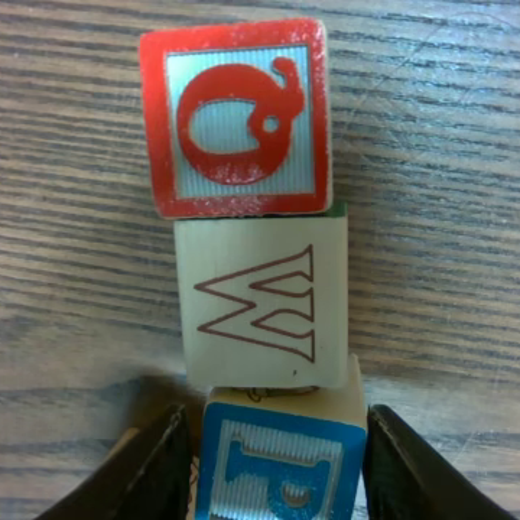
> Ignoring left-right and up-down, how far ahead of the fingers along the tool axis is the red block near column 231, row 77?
Roughly 0.6 cm ahead of the tips.
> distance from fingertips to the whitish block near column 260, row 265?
That's about 3.7 cm.
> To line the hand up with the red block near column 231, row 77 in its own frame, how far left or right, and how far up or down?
Move 0.6 cm to the left and 6.6 cm up.
